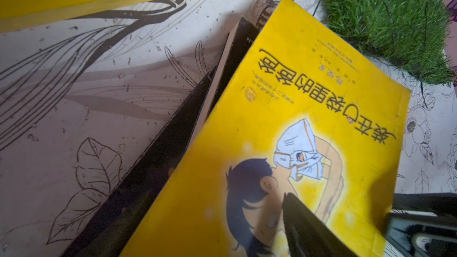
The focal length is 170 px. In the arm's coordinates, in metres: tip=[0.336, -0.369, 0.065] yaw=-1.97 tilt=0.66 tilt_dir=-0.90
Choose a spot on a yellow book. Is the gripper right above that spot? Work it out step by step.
Yellow book: pixel (303, 130)
Spot straight below the gripper: (215, 203)
Error right in the image ≈ 0.062 m
Error up in the image ≈ 0.037 m
Image right, in the arm's axes = (cos(yaw), sin(yaw)) = (cos(-1.97), sin(-1.97)) = (-0.389, -0.921)
Image up, in the arm's axes = (-sin(yaw), cos(yaw)) = (0.921, -0.389)
Move = error right × image right + error up × image up = 0.062 × (-0.389, -0.921) + 0.037 × (0.921, -0.389) = (0.010, -0.071) m
Goal = tip + move = (0.336, -0.369) + (0.010, -0.071) = (0.346, -0.440) m
Length of the move = √(0.010² + (-0.071)²) = 0.072 m
Lined up (within 0.02 m)? 0.072 ≥ 0.02, so no
